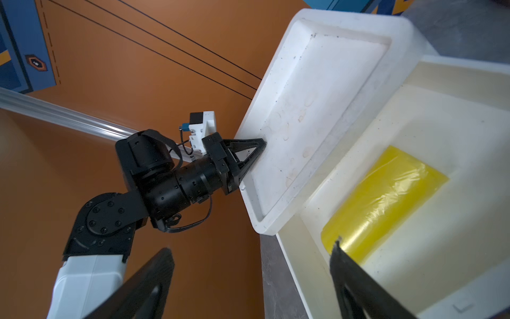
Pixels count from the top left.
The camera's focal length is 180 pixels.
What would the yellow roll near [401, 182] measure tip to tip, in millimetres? 126 millimetres
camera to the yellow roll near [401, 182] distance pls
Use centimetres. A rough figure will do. 17 centimetres
